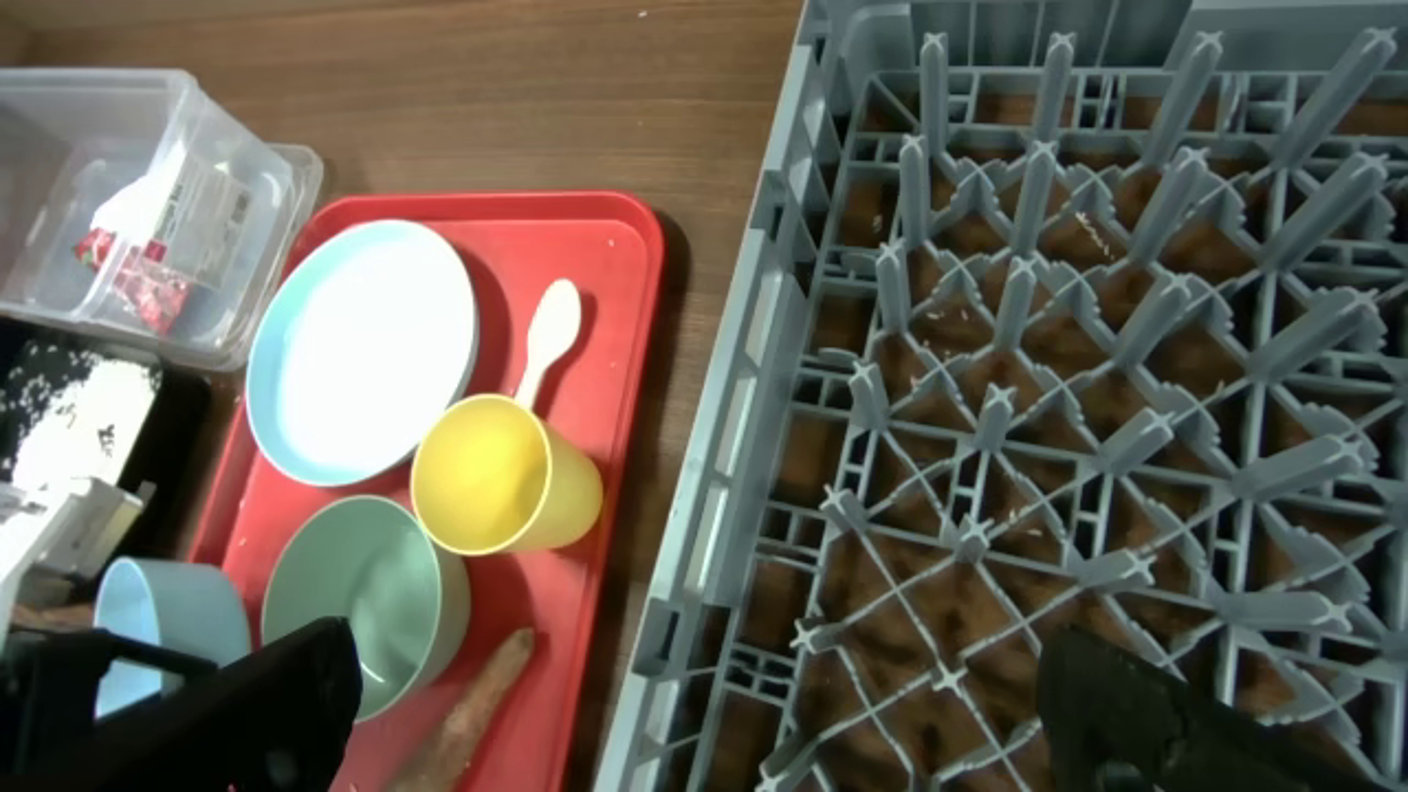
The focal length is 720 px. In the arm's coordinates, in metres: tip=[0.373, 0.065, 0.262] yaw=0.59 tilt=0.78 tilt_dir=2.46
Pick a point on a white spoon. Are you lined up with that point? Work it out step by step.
White spoon: pixel (555, 328)
Spot straight below the gripper: (852, 631)
Gap right in the image: about -0.167 m
Gap up in the image: about 0.171 m
Image right, in the arm's axes = (cos(yaw), sin(yaw)) = (cos(0.59), sin(0.59)) = (0.831, 0.556)
Image up, in the arm's axes = (-sin(yaw), cos(yaw)) = (-0.556, 0.831)
Move = gap right * image right + gap up * image up = -0.167 * (0.831, 0.556) + 0.171 * (-0.556, 0.831) = (-0.234, 0.049) m
New position = tip + move = (0.373, 0.065) + (-0.234, 0.049) = (0.139, 0.114) m
Distance to move = sqrt((-0.234)^2 + 0.049^2) = 0.239 m
Lined up (within 0.02 m)? 0.239 >= 0.02, so no
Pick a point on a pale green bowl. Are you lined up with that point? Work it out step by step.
Pale green bowl: pixel (364, 570)
Spot straight below the gripper: (852, 631)
Gap right in the image: about -0.291 m
Gap up in the image: about 0.030 m
Image right, in the arm's axes = (cos(yaw), sin(yaw)) = (cos(0.59), sin(0.59)) = (0.831, 0.556)
Image up, in the arm's axes = (-sin(yaw), cos(yaw)) = (-0.556, 0.831)
Move = gap right * image right + gap up * image up = -0.291 * (0.831, 0.556) + 0.030 * (-0.556, 0.831) = (-0.259, -0.137) m
New position = tip + move = (0.373, 0.065) + (-0.259, -0.137) = (0.114, -0.072) m
Distance to move = sqrt((-0.259)^2 + (-0.137)^2) = 0.293 m
Lined up (within 0.02 m)? 0.293 >= 0.02, so no
